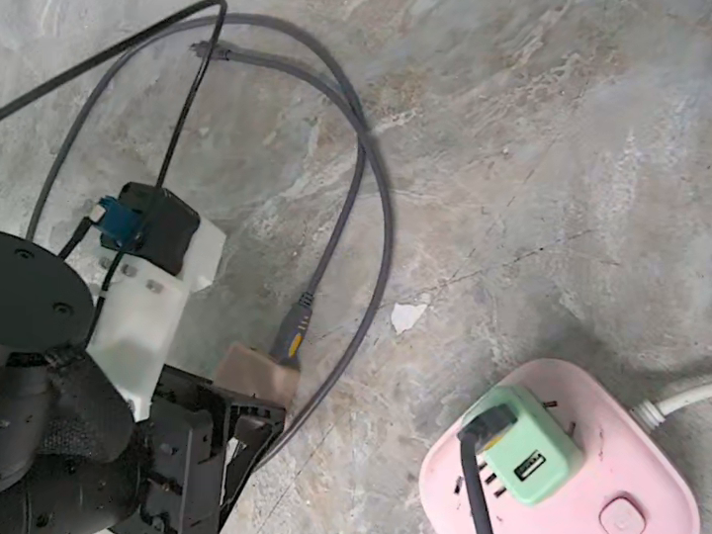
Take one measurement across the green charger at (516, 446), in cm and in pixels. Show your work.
True size ≈ 3.1 cm
Endpoints: (489, 469), (552, 416)
Apparent size = √((552 − 489)² + (469 − 416)²) = 82 px
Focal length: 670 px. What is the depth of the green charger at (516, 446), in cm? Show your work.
Depth = focal length × true size / apparent size = 670 × 3.1 / 82 = 25.3 cm
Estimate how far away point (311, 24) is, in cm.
44.1
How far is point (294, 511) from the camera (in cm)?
37.1
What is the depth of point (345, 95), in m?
0.42
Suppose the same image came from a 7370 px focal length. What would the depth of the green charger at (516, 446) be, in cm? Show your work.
Depth = focal length × true size / apparent size = 7370 × 3.1 / 82 = 278.6 cm
